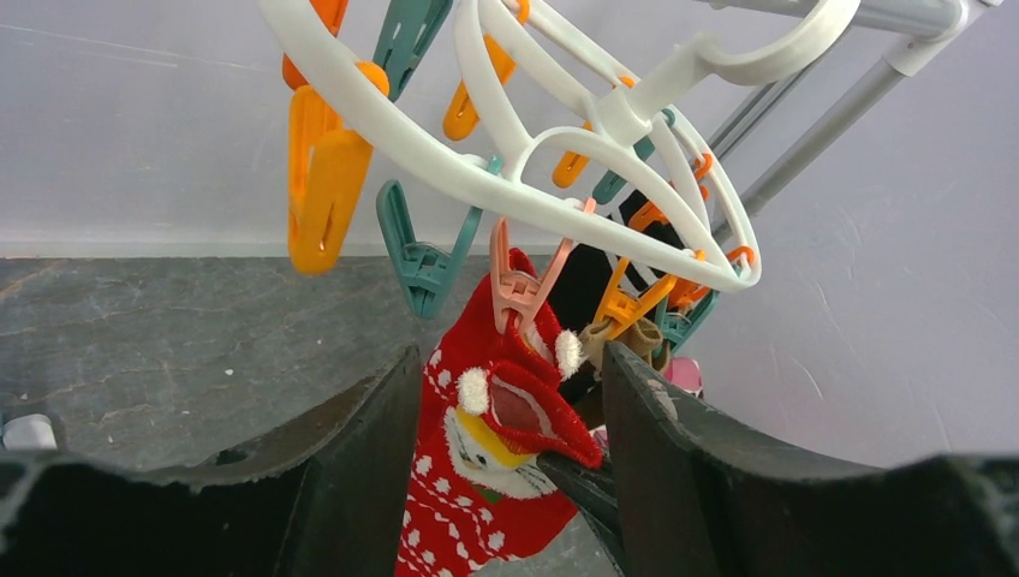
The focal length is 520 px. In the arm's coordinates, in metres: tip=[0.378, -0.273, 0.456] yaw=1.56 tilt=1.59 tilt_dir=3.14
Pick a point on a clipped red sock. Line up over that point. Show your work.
Clipped red sock: at (489, 510)
Spot straight below the gripper: below the picture
Gap right in the picture ≈ 0.051 m
Gap up in the picture ≈ 0.002 m
Picture right, in the arm's axes = (cos(yaw), sin(yaw)) = (cos(1.56), sin(1.56)) = (0.011, 1.000)
Picture up, in the arm's axes = (-sin(yaw), cos(yaw)) = (-1.000, 0.011)
Move = gap right * picture right + gap up * picture up = 0.051 * (0.011, 1.000) + 0.002 * (-1.000, 0.011) = (-0.001, 0.051) m
New position = tip + move = (0.378, -0.273) + (-0.001, 0.051) = (0.377, -0.222) m
Distance to move = sqrt((-0.001)^2 + 0.051^2) = 0.051 m
Lined up to begin with (within 0.02 m)? 0.051 >= 0.02, so no
